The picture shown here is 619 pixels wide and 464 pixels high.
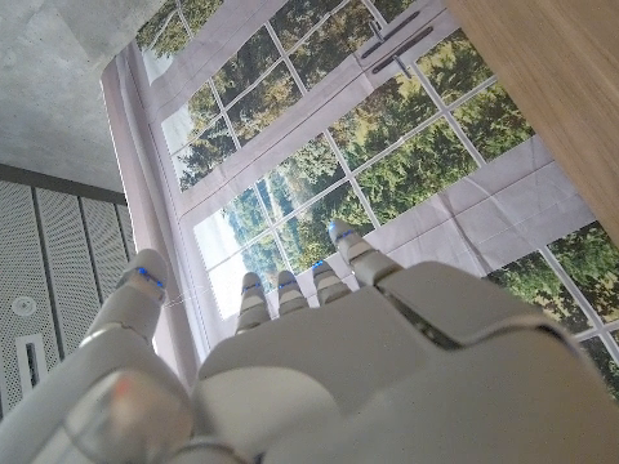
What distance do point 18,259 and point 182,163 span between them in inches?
34.70

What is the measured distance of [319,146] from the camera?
0.631 meters

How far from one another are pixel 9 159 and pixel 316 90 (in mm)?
1375

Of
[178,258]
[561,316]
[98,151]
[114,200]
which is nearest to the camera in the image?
[561,316]

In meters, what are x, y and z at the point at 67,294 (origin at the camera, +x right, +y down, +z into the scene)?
(-1.033, 0.246, 1.139)

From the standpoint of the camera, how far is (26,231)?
43.34 inches

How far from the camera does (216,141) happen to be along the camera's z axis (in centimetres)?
73.6

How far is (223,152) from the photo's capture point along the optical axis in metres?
0.719

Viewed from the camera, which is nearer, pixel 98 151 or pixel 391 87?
pixel 391 87

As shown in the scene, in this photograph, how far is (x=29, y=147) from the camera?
112.6 cm

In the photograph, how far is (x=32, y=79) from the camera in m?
0.931

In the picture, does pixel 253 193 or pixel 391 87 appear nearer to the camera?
pixel 391 87

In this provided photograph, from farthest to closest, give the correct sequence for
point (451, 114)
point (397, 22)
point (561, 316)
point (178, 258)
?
point (178, 258) > point (397, 22) > point (451, 114) > point (561, 316)

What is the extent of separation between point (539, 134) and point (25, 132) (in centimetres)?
162.4

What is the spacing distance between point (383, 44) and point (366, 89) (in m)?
0.089

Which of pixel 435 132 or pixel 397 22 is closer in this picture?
pixel 435 132

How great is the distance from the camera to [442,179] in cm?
54.1

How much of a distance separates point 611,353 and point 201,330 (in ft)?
2.340

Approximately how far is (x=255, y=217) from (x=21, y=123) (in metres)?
1.118

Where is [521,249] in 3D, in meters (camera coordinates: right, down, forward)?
(0.336, 0.026, 0.492)

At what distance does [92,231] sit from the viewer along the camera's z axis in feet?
4.499

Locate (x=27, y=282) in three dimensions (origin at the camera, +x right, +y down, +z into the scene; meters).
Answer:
(-1.096, 0.182, 1.025)

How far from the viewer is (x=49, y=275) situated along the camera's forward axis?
110.9 cm
